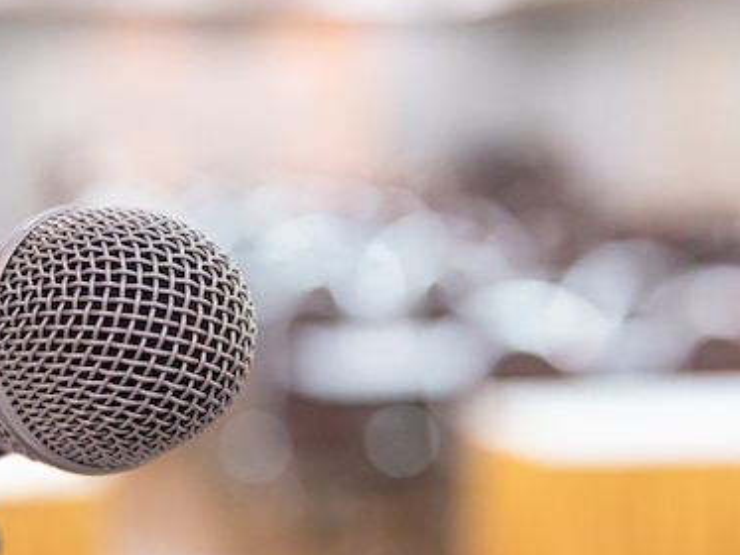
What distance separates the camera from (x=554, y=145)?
14.7 meters

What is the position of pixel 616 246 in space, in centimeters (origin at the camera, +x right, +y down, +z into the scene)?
(156, -20, 876)

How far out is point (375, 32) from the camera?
556 inches

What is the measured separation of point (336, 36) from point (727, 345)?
10.5 metres

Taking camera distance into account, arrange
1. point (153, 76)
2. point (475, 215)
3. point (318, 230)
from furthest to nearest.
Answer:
point (153, 76)
point (475, 215)
point (318, 230)

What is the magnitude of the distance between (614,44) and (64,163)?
5.61 meters

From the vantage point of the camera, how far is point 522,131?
15005mm

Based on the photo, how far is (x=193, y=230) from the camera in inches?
27.8

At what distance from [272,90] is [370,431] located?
9458 mm

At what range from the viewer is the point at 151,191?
13.2 metres

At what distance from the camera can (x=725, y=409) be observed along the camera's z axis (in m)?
2.68

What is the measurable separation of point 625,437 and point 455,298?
105 inches

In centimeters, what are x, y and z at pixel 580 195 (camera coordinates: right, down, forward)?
(208, -82, 1363)

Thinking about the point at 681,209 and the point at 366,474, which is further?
the point at 681,209

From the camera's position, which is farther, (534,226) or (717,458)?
(534,226)

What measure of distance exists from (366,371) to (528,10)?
409 inches

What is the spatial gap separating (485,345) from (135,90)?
9.71 metres

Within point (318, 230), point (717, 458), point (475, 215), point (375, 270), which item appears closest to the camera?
point (717, 458)

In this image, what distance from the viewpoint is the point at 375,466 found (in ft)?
16.5

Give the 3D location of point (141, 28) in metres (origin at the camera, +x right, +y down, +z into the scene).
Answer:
(-2.28, -2.49, 13.47)

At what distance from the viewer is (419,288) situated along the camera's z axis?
5379 millimetres

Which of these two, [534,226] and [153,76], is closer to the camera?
[534,226]

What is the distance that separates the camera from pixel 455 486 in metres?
4.92
